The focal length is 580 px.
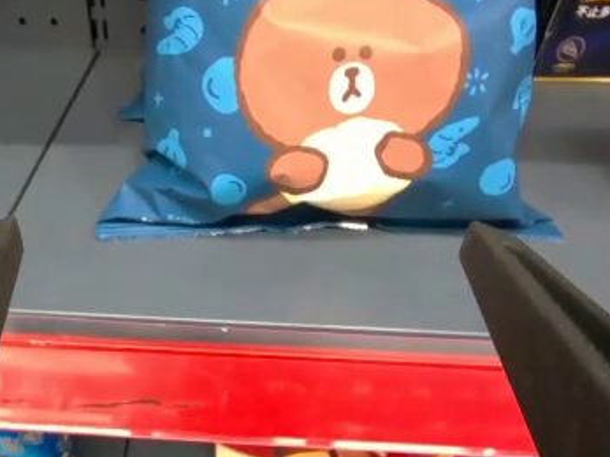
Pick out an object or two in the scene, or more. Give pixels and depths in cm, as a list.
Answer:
- blue bear-printed snack bag [338, 90]: 25.1 cm

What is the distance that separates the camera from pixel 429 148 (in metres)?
0.257

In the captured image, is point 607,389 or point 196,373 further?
point 196,373

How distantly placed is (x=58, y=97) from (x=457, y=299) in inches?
11.02

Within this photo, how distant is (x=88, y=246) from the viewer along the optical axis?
0.252m

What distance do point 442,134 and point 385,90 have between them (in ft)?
0.098

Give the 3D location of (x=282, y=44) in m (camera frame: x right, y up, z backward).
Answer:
(-0.010, 0.075, -0.239)

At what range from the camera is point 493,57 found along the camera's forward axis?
248 mm

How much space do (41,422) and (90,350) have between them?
1.62 inches

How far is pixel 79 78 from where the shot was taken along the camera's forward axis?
0.396m

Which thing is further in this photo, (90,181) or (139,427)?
(90,181)

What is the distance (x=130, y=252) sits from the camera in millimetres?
253

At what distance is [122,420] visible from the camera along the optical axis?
0.223 meters

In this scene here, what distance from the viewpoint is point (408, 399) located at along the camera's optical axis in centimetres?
23.4

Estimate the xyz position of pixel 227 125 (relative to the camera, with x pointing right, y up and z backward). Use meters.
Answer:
(-0.033, 0.044, -0.246)

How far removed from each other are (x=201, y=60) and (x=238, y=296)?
100 mm

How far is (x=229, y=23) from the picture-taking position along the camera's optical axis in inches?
9.24

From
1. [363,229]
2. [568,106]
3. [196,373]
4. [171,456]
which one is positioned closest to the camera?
[196,373]
